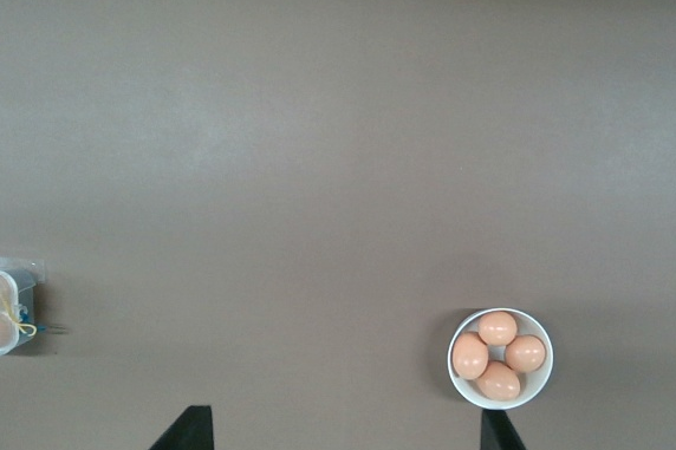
1. I'm curious, is the orange-brown egg at column 526, row 351 wider than 60 mm? (Y/N)
N
2. If we moved the orange-brown egg at column 526, row 351 instead of the camera, which way sideways would it need to go to be horizontally centred in the photo?
left
3. Please state how far the bowl at column 532, row 380 has to travel left/right, up/down and forward/back, in directions relative to the camera, to get to the orange-brown egg at column 526, row 351. In millimeters, please.
left 9 mm; up 36 mm; back 8 mm
